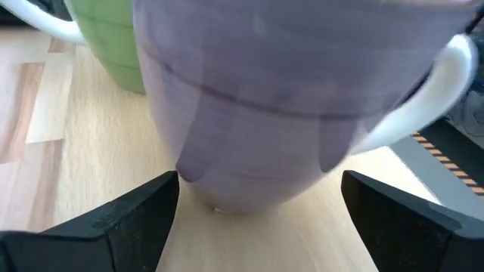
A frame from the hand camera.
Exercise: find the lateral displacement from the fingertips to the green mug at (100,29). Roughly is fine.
Roughly 8 centimeters left.

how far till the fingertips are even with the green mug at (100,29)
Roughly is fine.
Approximately 4 centimeters.

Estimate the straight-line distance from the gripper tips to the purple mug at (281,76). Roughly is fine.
6 centimeters, roughly.

